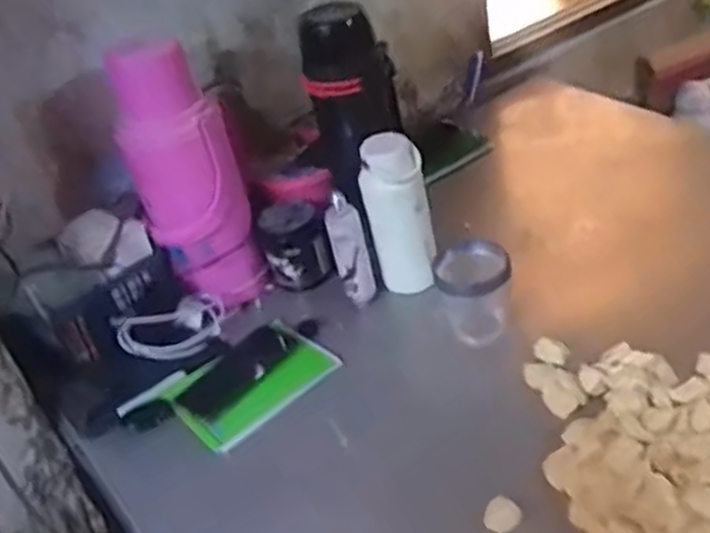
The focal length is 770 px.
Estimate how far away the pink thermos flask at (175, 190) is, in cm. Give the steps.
Opposite edges: (141, 43), (231, 309)
Actual size ≈ 41.6 cm
Size in the image = √((231 - 141)² + (309 - 43)²) = 281 px
Depth = focal length · actual size / size in the image = 770 · 41.6 / 281 = 114.0 cm
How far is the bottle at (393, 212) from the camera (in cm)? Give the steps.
Opposite edges: (383, 132), (411, 295)
Actual size ≈ 24.2 cm
Size in the image = √((411 - 383)² + (295 - 132)²) = 165 px
Depth = focal length · actual size / size in the image = 770 · 24.2 / 165 = 112.9 cm
